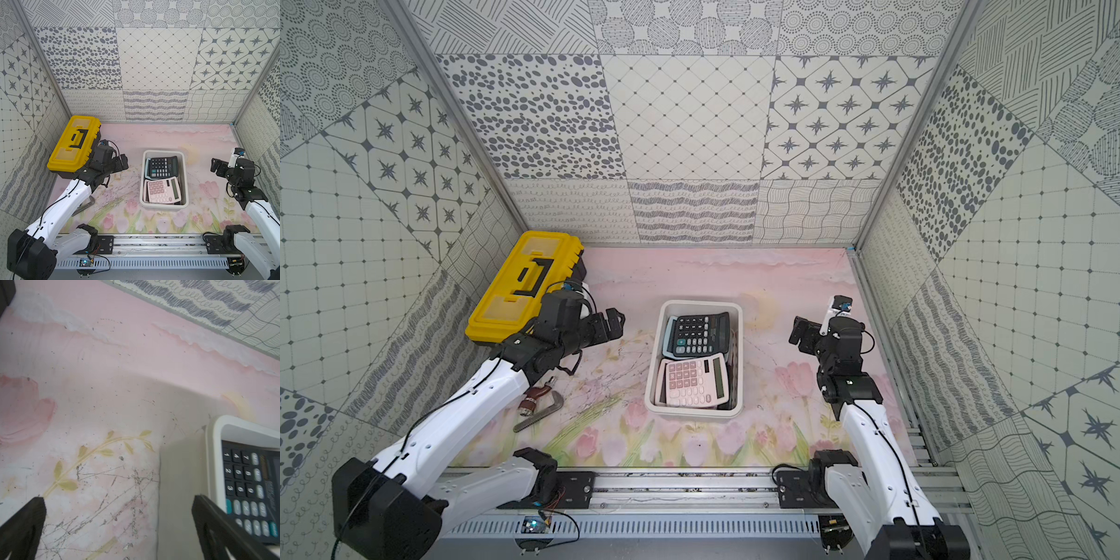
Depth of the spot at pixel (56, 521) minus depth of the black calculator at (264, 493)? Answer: -0.045 m
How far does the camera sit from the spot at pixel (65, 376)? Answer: 0.272 m
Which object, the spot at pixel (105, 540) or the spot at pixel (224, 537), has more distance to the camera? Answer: The spot at pixel (105, 540)
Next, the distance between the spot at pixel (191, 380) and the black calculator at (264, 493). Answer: 0.256 m
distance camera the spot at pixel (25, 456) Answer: 0.217 m
